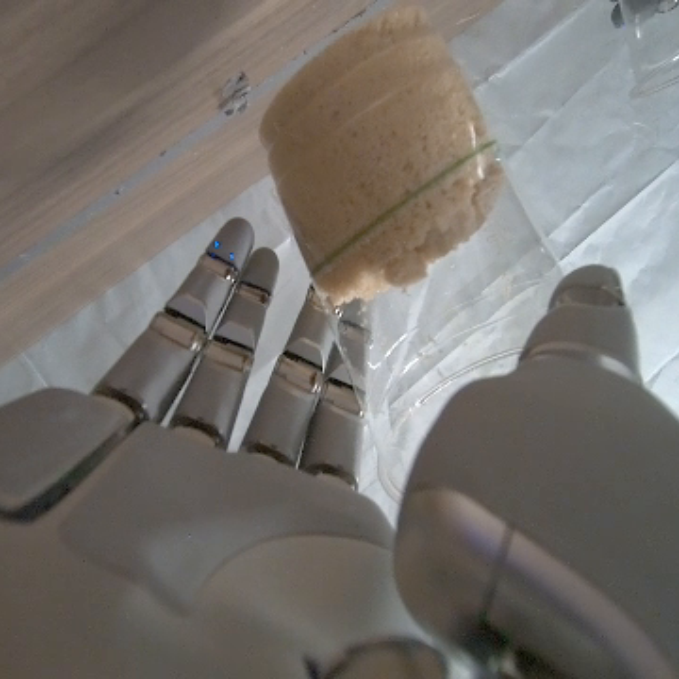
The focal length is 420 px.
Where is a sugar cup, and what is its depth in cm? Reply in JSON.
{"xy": [397, 170], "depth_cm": 10.2}
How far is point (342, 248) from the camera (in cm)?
11.1
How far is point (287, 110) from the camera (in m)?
0.110
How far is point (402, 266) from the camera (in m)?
0.106
